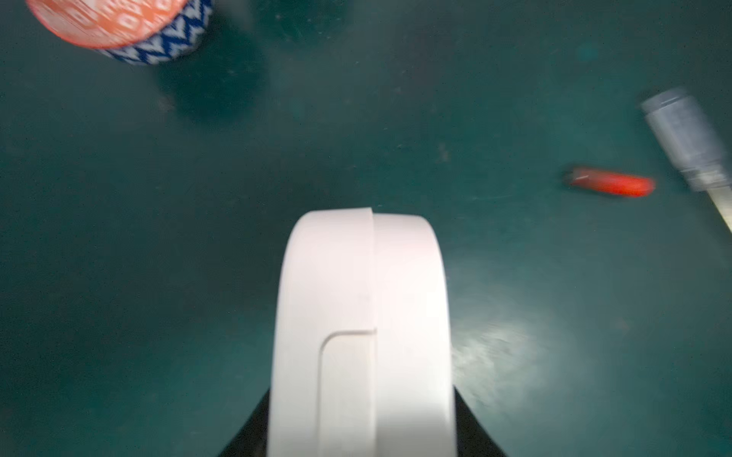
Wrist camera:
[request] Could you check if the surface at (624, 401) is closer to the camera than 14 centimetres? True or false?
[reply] False
